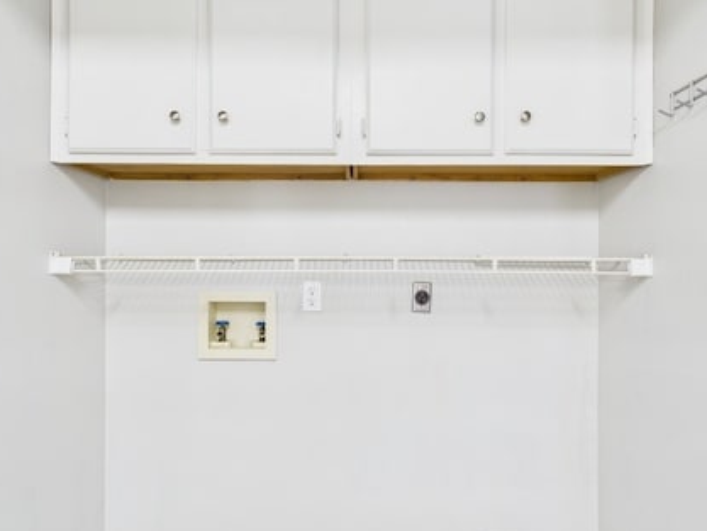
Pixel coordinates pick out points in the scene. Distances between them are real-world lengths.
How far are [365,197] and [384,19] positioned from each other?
0.61 meters

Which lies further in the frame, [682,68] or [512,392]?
[512,392]

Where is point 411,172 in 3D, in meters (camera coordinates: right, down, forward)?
(0.20, -0.32, 1.77)

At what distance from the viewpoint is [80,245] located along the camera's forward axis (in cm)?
173

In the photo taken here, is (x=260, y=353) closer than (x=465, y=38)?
No

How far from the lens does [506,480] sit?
74.9 inches

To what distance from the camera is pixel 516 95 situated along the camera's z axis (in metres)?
1.57

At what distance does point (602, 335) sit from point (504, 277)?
0.41 m

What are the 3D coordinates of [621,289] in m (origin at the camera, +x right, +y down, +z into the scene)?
(0.91, 0.08, 1.74)

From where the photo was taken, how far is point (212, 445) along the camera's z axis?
1915 mm

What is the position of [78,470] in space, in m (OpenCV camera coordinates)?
(-0.92, 0.69, 1.74)

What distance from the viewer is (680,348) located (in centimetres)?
144

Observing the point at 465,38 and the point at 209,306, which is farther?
the point at 209,306

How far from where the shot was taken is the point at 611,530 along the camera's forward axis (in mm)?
1823

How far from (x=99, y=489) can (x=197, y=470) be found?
13.7 inches

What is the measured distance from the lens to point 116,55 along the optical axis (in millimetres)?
1550

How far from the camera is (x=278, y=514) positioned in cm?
191

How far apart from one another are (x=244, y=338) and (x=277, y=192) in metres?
0.56

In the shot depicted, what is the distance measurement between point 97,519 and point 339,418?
36.7 inches

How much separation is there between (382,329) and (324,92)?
864 millimetres

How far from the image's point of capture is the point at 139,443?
1914 millimetres
